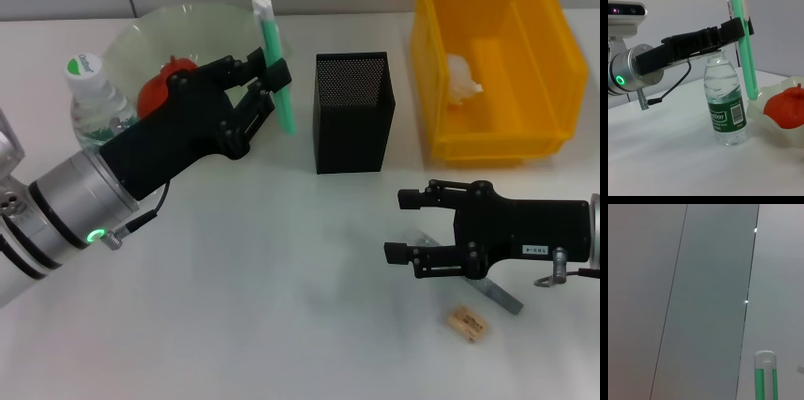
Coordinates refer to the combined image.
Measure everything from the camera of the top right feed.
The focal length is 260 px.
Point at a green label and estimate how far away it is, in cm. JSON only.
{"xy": [725, 104], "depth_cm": 41.8}
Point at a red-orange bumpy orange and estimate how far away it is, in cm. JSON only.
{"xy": [791, 107], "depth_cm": 43.0}
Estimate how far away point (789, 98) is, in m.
0.439
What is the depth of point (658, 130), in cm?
58.7
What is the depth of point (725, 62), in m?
0.415
